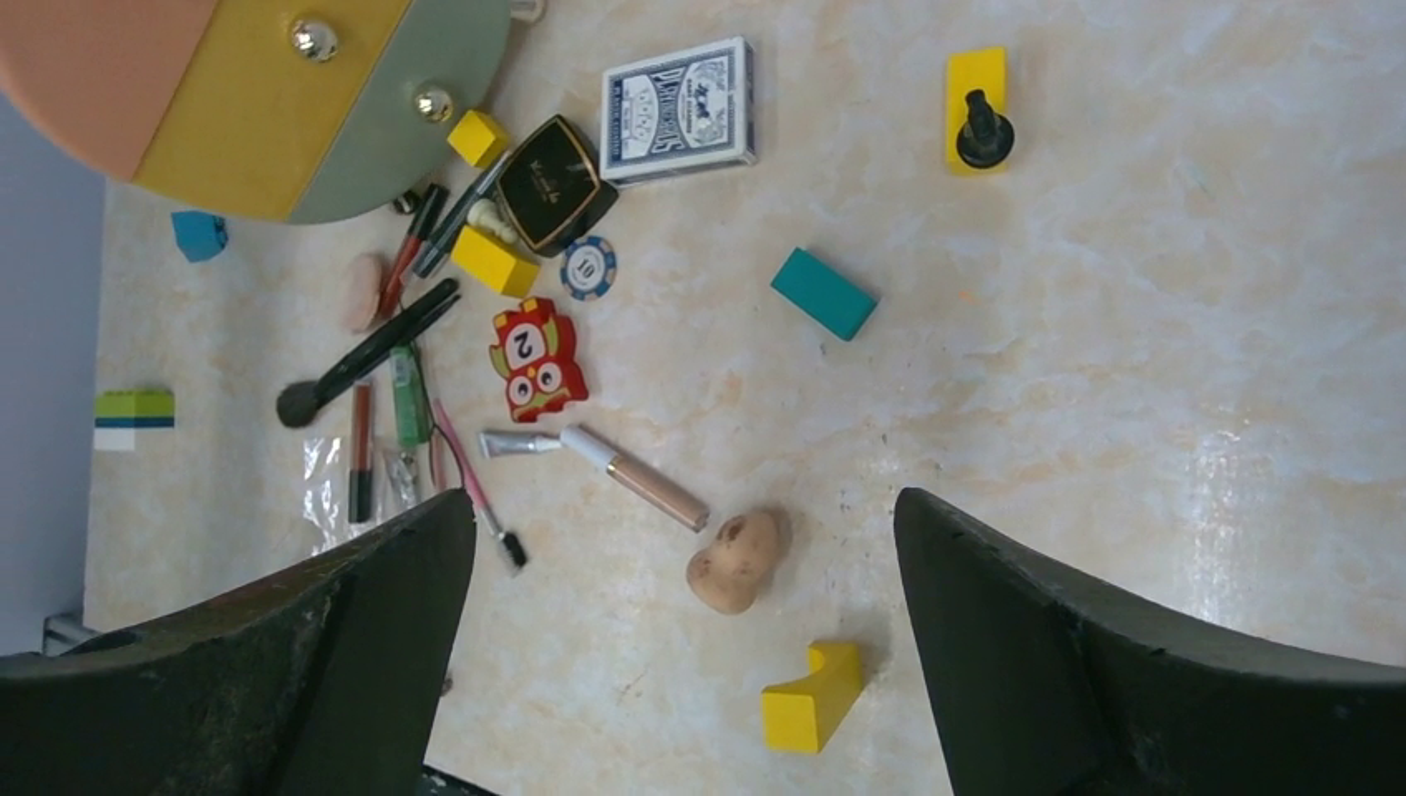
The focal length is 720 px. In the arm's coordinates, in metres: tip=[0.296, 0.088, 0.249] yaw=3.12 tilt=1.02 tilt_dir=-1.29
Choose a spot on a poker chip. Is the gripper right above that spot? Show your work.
Poker chip: pixel (587, 269)
Where the gripper would land: (896, 476)
Gap right in the picture ≈ -0.182 m
Gap up in the picture ≈ 0.124 m
Picture right, in the arm's axes = (cos(yaw), sin(yaw)) = (cos(3.12), sin(3.12)) = (-1.000, 0.022)
Picture up, in the arm's axes = (-sin(yaw), cos(yaw)) = (-0.022, -1.000)
Move = gap right · picture right + gap up · picture up = -0.182 · (-1.000, 0.022) + 0.124 · (-0.022, -1.000) = (0.179, -0.128) m
New position = tip + move = (0.296, 0.088) + (0.179, -0.128) = (0.475, -0.040) m
Distance to move = √(0.179² + (-0.128)²) = 0.220 m
Lined up (within 0.02 m)? 0.220 ≥ 0.02, so no
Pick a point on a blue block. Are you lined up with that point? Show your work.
Blue block: pixel (828, 297)
Where the gripper would land: (896, 476)
Gap right in the picture ≈ -0.029 m
Gap up in the picture ≈ 0.090 m
Picture right, in the arm's axes = (cos(yaw), sin(yaw)) = (cos(3.12), sin(3.12)) = (-1.000, 0.022)
Picture up, in the arm's axes = (-sin(yaw), cos(yaw)) = (-0.022, -1.000)
Move = gap right · picture right + gap up · picture up = -0.029 · (-1.000, 0.022) + 0.090 · (-0.022, -1.000) = (0.027, -0.091) m
New position = tip + move = (0.296, 0.088) + (0.027, -0.091) = (0.323, -0.003) m
Distance to move = √(0.027² + (-0.091)²) = 0.095 m
Lined up (within 0.02 m)? 0.095 ≥ 0.02, so no
